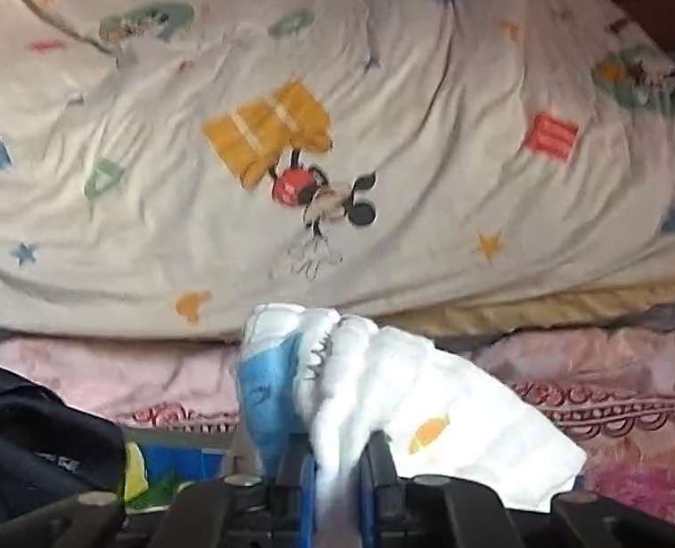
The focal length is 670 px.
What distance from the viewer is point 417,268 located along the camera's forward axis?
1.550 feet

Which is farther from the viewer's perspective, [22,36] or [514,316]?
[22,36]

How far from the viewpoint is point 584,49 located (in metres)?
0.650

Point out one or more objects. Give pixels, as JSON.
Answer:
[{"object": "cream cartoon-print sheet", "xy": [307, 47]}]

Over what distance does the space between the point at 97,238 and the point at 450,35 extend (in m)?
0.394

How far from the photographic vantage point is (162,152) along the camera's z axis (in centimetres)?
60.6

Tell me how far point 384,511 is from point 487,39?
23.99 inches

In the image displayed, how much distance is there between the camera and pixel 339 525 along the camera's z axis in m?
0.125

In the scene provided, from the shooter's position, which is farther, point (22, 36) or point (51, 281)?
point (22, 36)

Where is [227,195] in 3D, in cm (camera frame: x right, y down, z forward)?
(-9.1, -6.6, 54.4)

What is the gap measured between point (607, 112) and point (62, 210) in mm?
508

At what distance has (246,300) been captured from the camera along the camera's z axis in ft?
1.622

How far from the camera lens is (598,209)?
466 millimetres

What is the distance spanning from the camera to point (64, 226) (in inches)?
22.58

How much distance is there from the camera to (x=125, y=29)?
844 millimetres

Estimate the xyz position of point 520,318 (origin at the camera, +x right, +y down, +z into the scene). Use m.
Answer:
(0.129, 0.031, 0.460)

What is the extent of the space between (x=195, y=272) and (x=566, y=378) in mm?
287
